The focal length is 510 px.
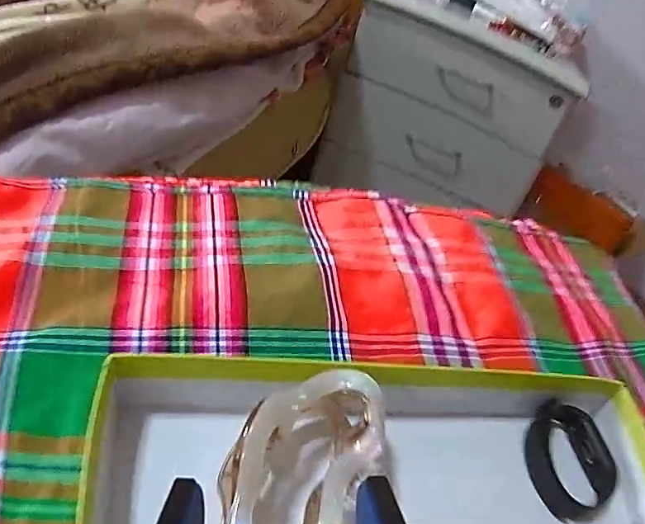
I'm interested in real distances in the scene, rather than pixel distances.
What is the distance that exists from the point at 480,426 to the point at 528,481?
0.128 ft

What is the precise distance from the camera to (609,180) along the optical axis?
43.03 inches

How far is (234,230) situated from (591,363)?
25.3 cm

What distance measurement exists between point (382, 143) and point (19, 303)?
772 mm

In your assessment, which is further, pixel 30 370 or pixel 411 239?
pixel 411 239

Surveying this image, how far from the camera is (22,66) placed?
0.397 m

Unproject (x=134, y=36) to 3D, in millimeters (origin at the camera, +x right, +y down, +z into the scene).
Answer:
(-196, -257, 495)

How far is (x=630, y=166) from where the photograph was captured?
115.8 centimetres

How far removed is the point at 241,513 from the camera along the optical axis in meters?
0.146

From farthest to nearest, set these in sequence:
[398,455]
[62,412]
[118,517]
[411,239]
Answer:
1. [411,239]
2. [398,455]
3. [62,412]
4. [118,517]

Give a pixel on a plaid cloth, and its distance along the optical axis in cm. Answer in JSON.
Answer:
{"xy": [203, 280], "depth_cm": 25.8}

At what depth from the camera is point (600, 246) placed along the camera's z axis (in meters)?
1.089

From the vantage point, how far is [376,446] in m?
0.174

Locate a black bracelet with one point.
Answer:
[571,460]

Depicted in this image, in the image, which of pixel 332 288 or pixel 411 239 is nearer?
pixel 332 288

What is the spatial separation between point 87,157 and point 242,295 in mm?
264

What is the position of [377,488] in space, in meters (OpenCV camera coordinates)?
(0.013, 0.051, 0.108)

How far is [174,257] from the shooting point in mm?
269

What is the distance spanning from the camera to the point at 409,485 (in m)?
0.205
